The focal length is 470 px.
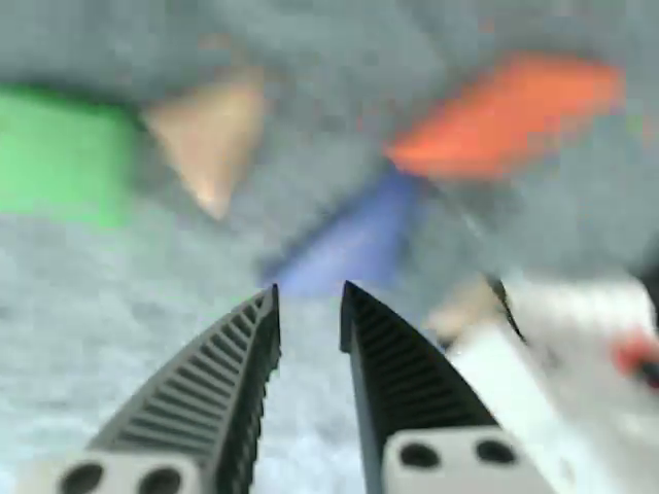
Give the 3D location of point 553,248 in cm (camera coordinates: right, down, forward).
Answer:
(9.3, 0.3, 18.6)

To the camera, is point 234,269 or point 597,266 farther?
point 597,266

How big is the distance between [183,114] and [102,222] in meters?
0.04

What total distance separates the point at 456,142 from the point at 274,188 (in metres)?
0.06

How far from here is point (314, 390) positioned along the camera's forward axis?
0.22 metres

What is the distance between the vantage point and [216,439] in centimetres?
7.9

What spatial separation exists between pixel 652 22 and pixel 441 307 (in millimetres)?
121

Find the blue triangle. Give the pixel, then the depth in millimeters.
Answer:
(350, 248), 167 millimeters

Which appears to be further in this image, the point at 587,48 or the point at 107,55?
the point at 587,48

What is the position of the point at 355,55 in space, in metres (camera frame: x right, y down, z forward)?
(0.010, -0.051, 0.129)

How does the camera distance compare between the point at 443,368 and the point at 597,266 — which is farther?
the point at 597,266

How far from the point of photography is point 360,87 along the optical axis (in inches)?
5.31

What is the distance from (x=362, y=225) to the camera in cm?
16.3

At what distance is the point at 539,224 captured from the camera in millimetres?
178

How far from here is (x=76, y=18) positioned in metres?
0.11

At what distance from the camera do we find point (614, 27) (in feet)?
0.46

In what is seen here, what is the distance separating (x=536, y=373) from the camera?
19.3 cm
